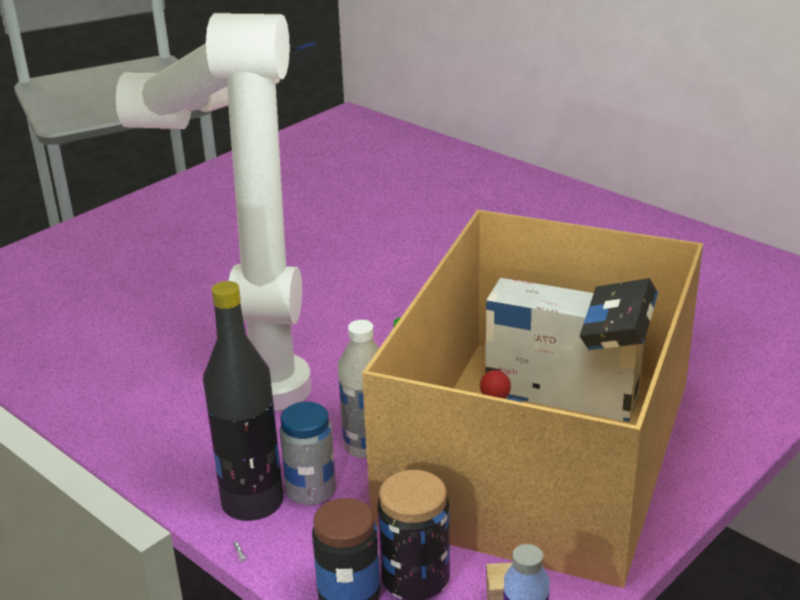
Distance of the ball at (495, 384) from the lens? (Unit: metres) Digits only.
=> 1.46
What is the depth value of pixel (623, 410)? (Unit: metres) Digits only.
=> 1.51
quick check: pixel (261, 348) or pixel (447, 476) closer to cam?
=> pixel (447, 476)
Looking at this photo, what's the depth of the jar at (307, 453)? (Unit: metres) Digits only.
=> 1.35
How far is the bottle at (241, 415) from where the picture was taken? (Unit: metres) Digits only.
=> 1.30
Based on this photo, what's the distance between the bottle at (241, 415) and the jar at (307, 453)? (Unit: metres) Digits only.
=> 0.10
